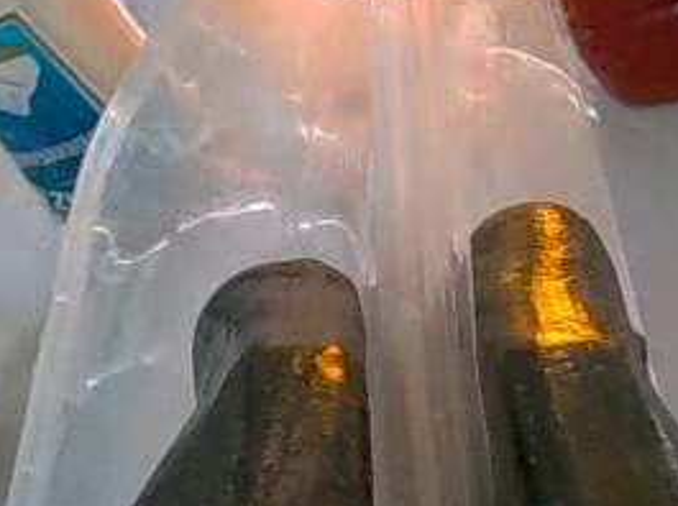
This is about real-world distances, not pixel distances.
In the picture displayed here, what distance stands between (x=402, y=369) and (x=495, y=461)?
0.014 meters

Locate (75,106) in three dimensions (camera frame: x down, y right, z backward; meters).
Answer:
(-0.040, -0.071, -0.279)

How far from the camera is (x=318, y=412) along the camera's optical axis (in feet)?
0.220

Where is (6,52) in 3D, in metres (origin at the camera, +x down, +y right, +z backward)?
(-0.052, -0.086, -0.267)

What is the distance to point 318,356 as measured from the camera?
71 mm

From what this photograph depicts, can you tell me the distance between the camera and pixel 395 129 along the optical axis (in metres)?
0.101

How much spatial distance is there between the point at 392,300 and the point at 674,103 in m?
0.160

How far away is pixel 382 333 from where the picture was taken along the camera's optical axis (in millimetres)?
85

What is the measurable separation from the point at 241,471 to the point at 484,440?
0.060ft

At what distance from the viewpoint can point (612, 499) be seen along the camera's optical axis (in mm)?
59

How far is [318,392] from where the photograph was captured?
0.068 metres

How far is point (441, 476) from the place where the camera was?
7.3cm

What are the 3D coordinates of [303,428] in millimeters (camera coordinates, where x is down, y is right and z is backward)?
(11, -2, -66)

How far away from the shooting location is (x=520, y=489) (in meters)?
0.064

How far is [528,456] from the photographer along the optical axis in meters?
0.064
